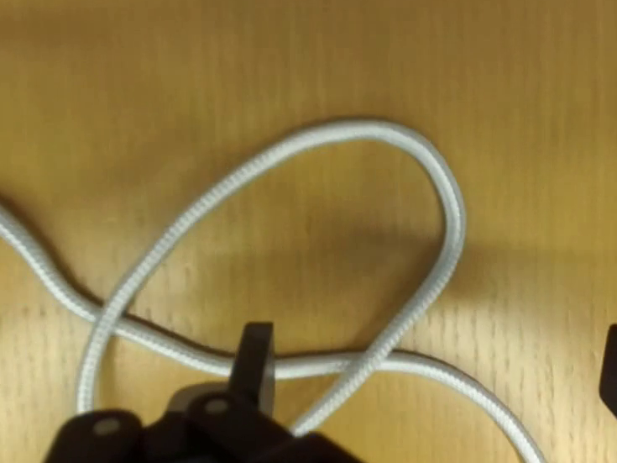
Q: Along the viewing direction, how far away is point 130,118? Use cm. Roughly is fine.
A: approx. 20 cm
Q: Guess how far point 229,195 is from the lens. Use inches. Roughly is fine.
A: approx. 8 in
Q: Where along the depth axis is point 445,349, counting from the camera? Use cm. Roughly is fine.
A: approx. 21 cm
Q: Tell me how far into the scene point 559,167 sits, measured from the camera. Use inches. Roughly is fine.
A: approx. 8 in
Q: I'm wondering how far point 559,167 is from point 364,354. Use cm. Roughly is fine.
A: approx. 9 cm
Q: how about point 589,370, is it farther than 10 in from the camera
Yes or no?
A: no
